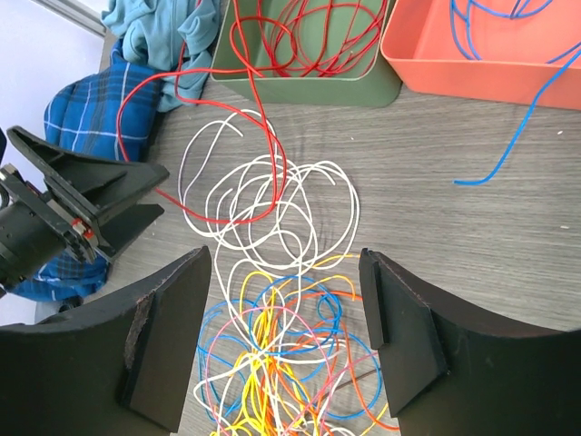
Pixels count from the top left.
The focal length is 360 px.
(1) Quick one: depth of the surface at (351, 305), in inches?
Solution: 12.0 inches.
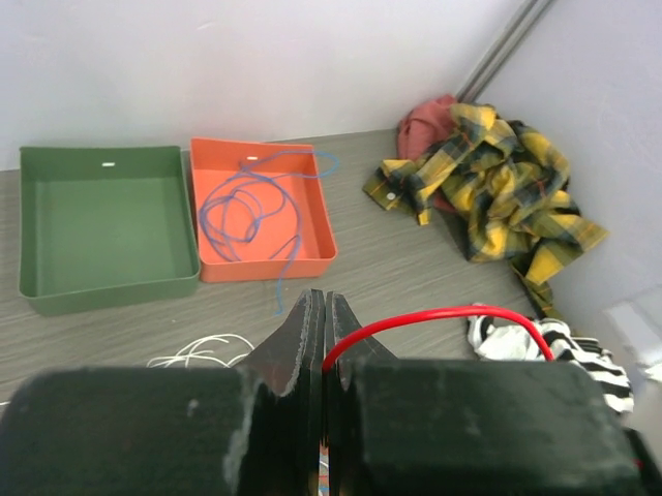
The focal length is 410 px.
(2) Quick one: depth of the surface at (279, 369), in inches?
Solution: 3.0 inches.
